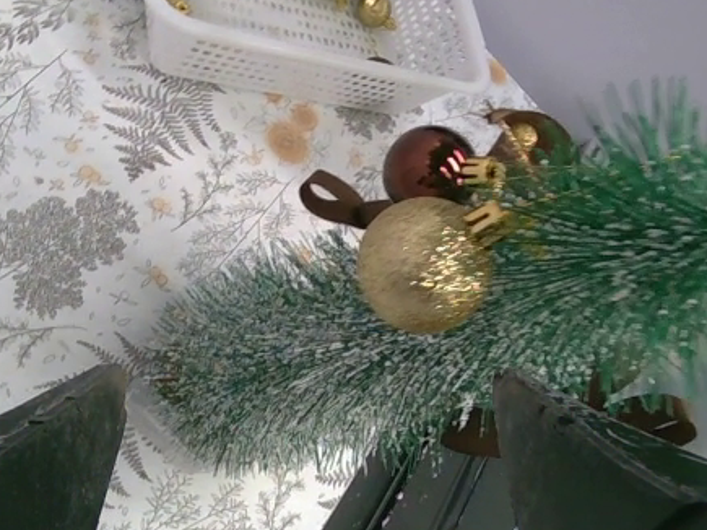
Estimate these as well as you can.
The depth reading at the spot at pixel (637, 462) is 9.0cm.
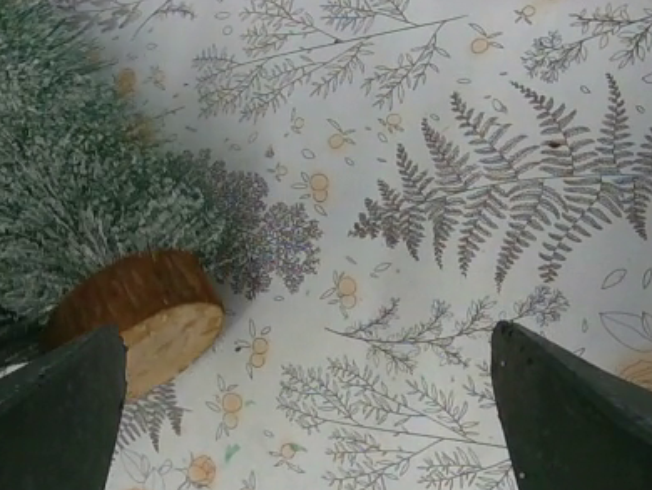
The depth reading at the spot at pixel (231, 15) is 40.1cm.
